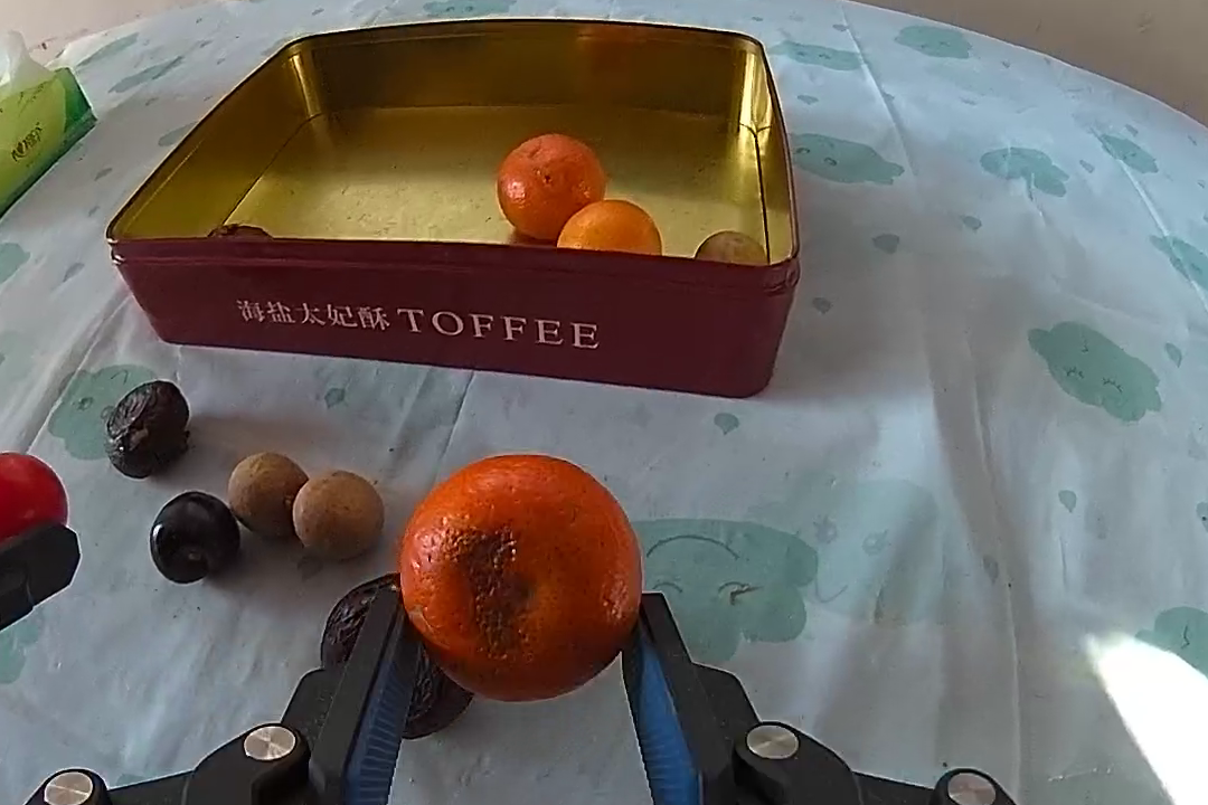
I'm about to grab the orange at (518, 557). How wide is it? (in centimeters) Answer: 3.7 cm
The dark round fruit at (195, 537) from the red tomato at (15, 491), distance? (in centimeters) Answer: 5.3 cm
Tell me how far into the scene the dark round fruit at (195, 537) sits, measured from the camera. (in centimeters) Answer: 17.3 cm
